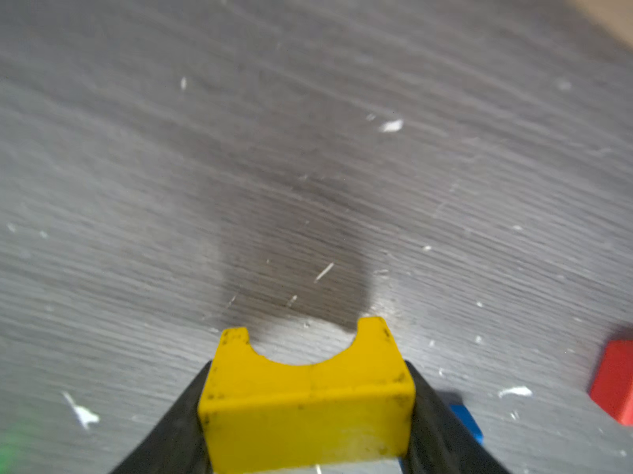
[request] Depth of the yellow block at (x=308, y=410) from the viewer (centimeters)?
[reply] Depth: 6.8 centimeters.
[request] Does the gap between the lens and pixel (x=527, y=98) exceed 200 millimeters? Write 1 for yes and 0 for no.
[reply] 0
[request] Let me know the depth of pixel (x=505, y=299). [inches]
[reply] Its depth is about 4.6 inches.
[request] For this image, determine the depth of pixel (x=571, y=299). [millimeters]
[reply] Roughly 121 millimeters from the viewpoint.
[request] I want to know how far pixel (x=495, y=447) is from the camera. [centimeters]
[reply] Close to 14.3 centimeters.
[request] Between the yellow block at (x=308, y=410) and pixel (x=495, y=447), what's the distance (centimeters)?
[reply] I'd say 13.4 centimeters.
